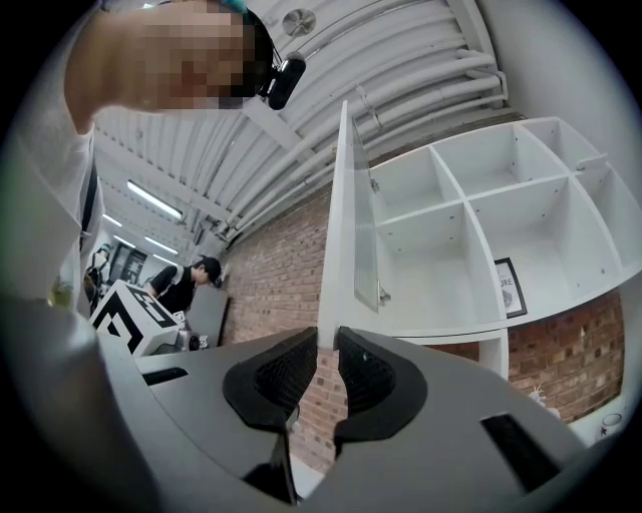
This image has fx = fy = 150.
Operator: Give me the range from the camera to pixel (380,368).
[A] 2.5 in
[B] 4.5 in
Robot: A
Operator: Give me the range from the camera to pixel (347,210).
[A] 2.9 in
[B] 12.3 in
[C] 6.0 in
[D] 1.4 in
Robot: C
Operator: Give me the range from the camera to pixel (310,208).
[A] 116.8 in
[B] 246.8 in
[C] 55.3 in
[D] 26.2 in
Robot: C
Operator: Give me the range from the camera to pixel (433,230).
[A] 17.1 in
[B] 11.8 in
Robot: A
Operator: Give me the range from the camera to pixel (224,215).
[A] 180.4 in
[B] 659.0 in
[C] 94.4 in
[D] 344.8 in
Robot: C
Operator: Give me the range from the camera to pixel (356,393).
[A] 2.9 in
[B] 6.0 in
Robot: A
